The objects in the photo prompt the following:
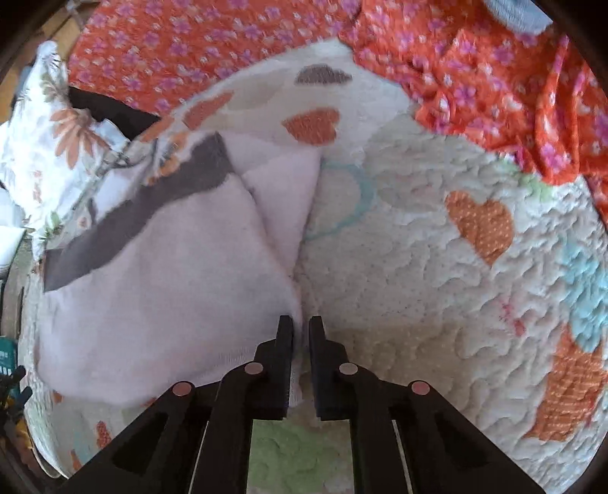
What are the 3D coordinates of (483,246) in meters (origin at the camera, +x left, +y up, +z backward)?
(-0.120, 0.010, -0.118)

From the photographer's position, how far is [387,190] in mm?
155

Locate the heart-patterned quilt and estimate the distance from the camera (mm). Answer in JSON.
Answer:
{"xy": [418, 266], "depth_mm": 129}

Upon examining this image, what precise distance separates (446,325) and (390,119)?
0.612ft

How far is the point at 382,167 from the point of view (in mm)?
164

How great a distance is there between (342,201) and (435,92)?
170 mm

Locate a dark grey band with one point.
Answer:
(152,201)

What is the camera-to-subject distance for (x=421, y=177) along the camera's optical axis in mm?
152

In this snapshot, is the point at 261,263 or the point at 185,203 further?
the point at 185,203

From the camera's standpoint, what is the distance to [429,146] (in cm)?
16.1

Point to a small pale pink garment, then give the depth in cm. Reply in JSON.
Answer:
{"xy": [160, 274], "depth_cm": 14.6}

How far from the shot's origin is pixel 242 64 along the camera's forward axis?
0.318 metres

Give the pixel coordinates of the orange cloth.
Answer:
(475, 76)

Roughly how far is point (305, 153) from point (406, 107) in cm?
13.0

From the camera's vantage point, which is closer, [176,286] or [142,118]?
[176,286]

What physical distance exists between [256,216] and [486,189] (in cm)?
17.6

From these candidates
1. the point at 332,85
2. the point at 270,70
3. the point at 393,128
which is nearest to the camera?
the point at 393,128

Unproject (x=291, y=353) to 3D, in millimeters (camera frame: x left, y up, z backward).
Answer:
(4, -37, -88)

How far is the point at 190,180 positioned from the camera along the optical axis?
19.1 centimetres

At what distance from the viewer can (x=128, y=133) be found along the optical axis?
0.340 metres

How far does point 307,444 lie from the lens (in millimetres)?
103
